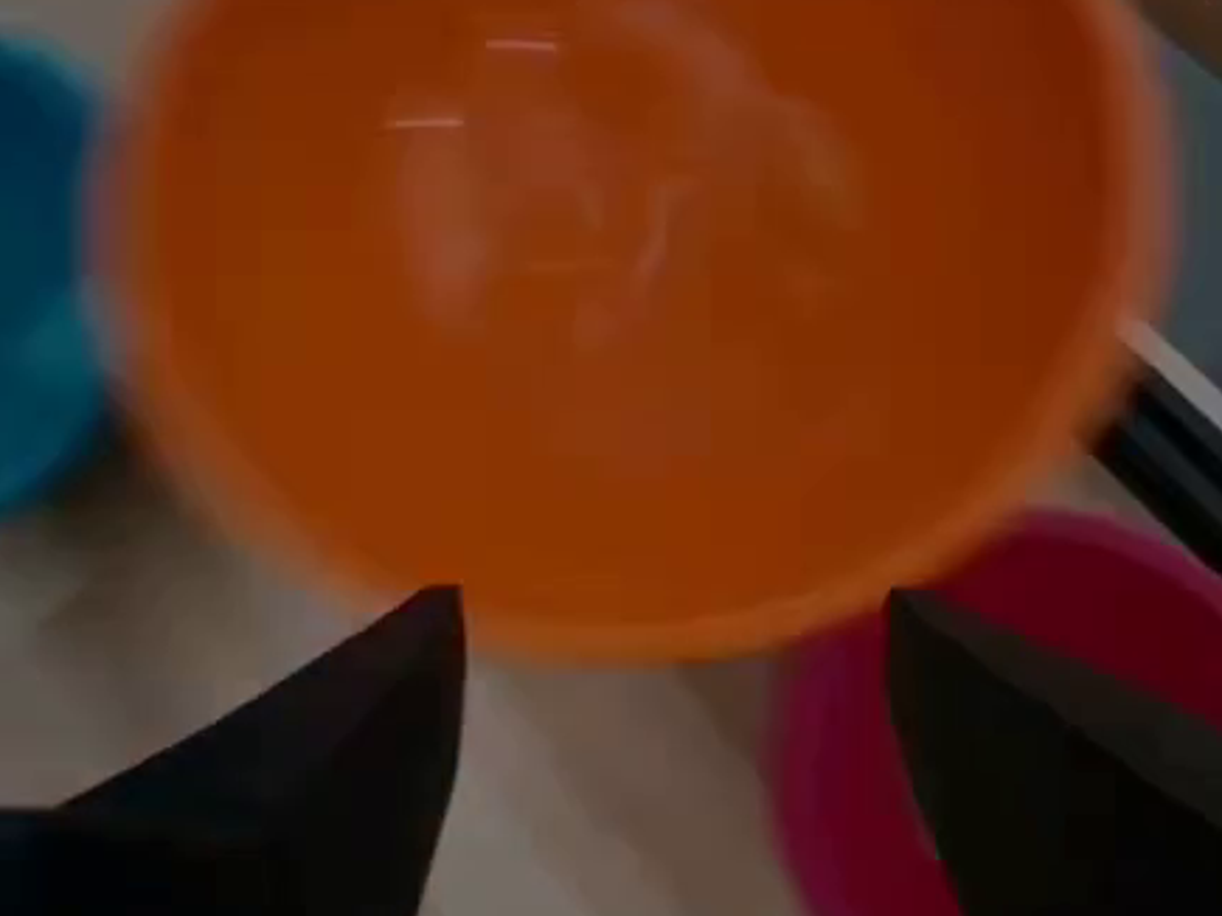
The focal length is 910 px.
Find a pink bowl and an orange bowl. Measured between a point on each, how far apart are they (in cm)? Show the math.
Pink bowl: pixel (1139, 636), depth ≈ 21.4 cm
Orange bowl: pixel (619, 271), depth ≈ 25.6 cm
Offset across the image ≈ 15.4 cm
Depth offset = 25.6 − 21.4 = 4.2 cm
Distance = √(offset across the image² + depth offset²) = √(15.4² + 4.2²) = 16.0 cm
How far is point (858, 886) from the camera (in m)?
0.204
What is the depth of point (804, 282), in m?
0.243
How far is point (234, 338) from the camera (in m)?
0.216
